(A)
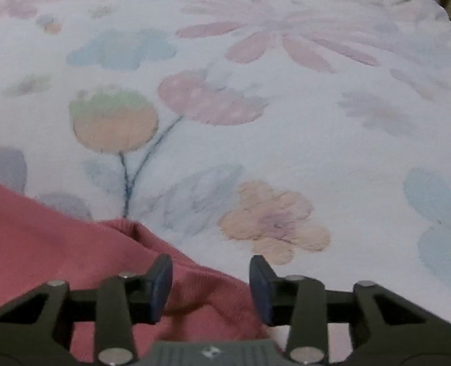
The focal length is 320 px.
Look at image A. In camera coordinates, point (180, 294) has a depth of 14.8 centimeters.
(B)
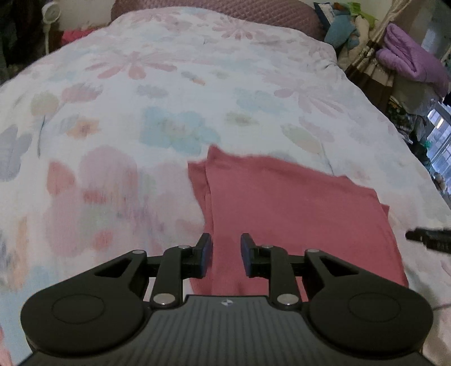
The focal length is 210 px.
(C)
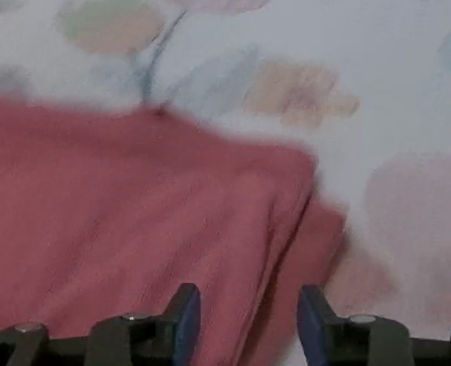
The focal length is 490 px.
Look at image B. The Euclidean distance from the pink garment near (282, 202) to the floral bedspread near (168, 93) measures 37.1 centimeters.
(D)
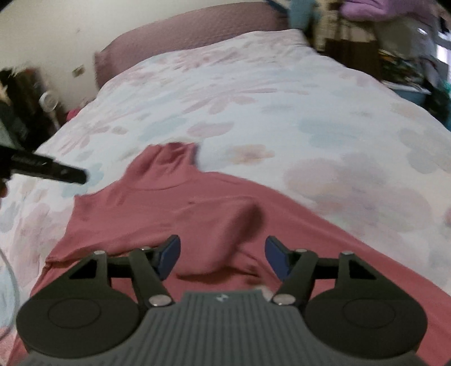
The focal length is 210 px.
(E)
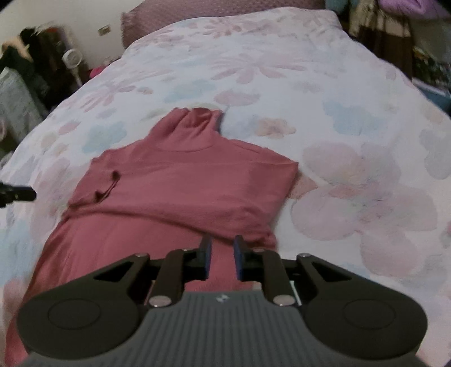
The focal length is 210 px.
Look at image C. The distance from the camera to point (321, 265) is 24.1 centimeters.
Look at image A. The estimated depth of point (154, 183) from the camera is 22.8 centimeters.
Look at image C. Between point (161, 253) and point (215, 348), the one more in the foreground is point (215, 348).
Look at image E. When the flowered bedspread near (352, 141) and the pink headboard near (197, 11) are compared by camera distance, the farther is the pink headboard.
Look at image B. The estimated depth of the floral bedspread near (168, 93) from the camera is 46.1 centimeters.
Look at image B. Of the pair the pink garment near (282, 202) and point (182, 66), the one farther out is point (182, 66).
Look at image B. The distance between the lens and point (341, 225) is 29.7 centimeters.
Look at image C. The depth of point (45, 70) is 34.6 centimeters.
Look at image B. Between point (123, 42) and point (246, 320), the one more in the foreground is point (246, 320).
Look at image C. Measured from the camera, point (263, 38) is 36.6 centimeters away.
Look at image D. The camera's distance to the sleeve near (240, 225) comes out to 25.1 centimeters.
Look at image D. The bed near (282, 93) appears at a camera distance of 57.4 centimeters.
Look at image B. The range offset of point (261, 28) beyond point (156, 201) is 90.2 centimeters.
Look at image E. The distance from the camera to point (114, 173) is 35.5 centimeters.
